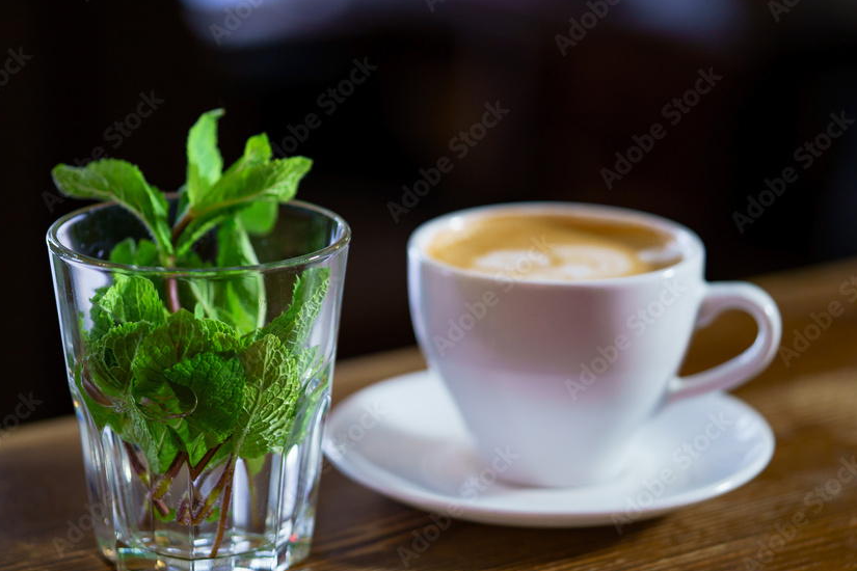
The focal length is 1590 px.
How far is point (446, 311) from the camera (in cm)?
49.2
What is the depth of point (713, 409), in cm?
54.3
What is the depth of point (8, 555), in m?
0.458
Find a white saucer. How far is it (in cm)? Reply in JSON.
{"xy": [454, 484], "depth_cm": 49.9}
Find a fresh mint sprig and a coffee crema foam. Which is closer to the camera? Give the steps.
Fresh mint sprig: at (196, 327), depth ≈ 41.0 cm
Coffee crema foam: at (553, 246), depth ≈ 52.5 cm
Comparison: 41.0 < 52.5
Closer to the camera: fresh mint sprig
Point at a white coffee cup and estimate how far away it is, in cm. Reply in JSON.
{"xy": [573, 349], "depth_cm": 47.6}
